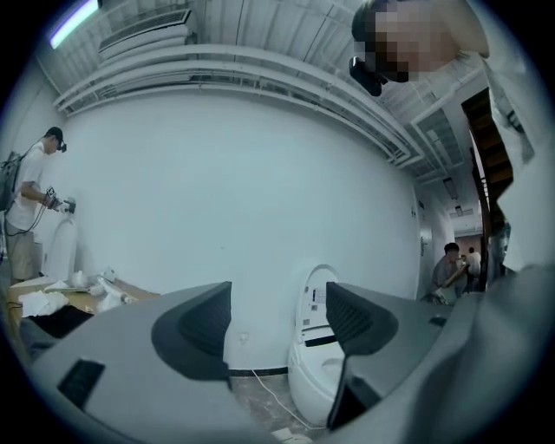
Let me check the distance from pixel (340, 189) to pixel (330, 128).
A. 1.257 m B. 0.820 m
B
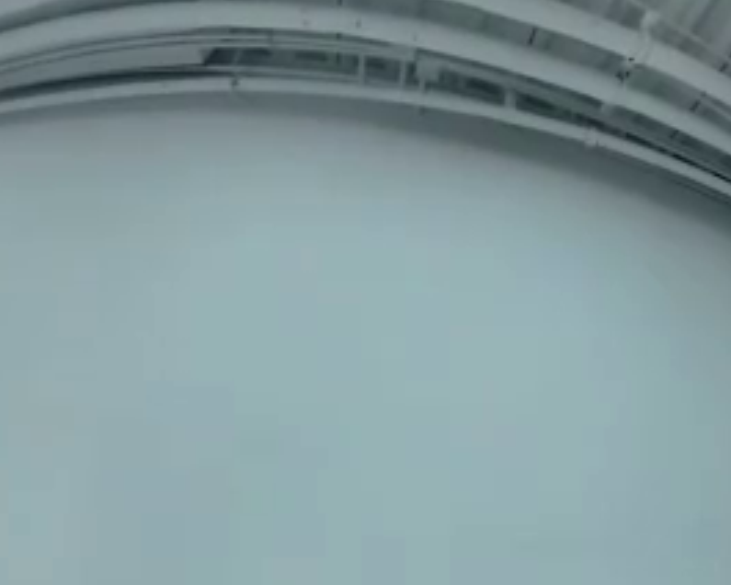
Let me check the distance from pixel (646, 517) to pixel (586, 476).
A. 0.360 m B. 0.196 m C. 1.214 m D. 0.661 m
B
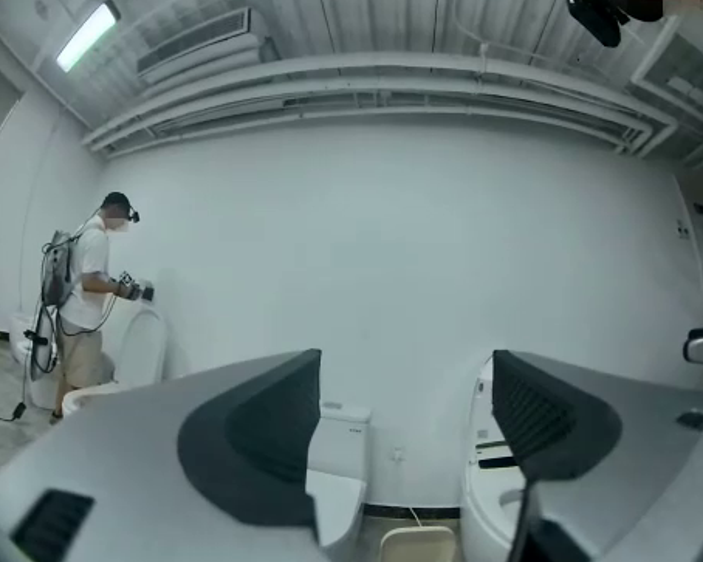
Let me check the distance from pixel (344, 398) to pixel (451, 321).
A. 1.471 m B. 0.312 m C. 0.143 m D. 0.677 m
D
